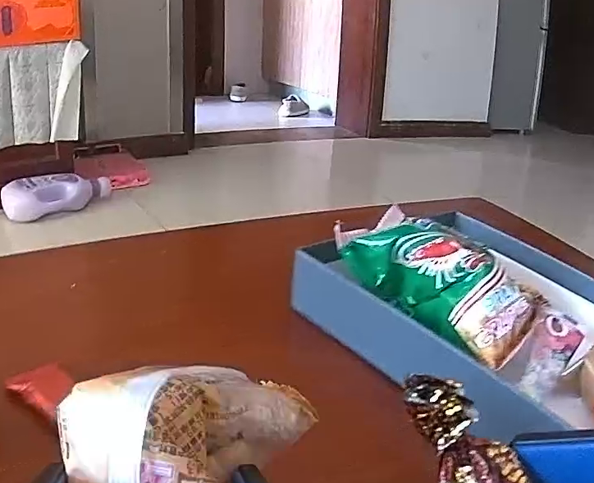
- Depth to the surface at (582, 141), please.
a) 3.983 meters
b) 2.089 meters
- a
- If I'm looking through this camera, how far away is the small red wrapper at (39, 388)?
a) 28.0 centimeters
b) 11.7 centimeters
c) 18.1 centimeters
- a
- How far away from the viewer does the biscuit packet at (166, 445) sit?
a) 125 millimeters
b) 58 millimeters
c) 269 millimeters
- a
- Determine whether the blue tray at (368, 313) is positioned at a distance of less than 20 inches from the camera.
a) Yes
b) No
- a
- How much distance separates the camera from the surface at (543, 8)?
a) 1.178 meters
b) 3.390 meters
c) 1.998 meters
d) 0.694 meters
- b
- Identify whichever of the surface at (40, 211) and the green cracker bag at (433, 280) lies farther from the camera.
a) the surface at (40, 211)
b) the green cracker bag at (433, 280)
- a
